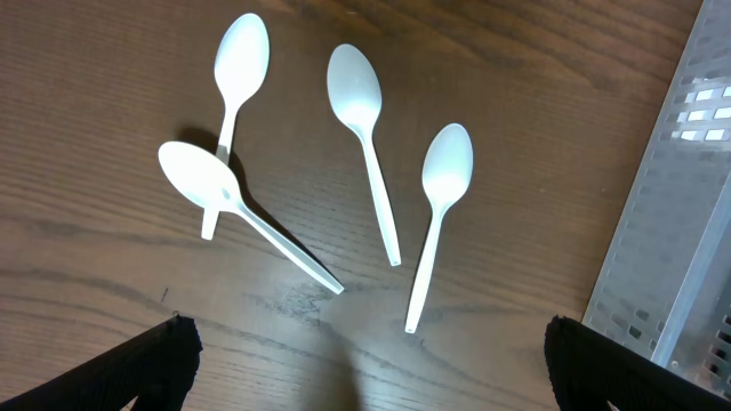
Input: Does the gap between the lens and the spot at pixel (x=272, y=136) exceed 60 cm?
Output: no
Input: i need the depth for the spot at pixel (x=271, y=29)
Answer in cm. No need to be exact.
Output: 26
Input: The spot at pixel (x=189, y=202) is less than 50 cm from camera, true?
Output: yes
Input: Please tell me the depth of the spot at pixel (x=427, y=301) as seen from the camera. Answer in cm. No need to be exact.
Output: 30
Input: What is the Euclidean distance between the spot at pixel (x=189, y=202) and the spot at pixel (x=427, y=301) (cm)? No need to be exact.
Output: 20
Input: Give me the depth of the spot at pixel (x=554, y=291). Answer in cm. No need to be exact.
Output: 30
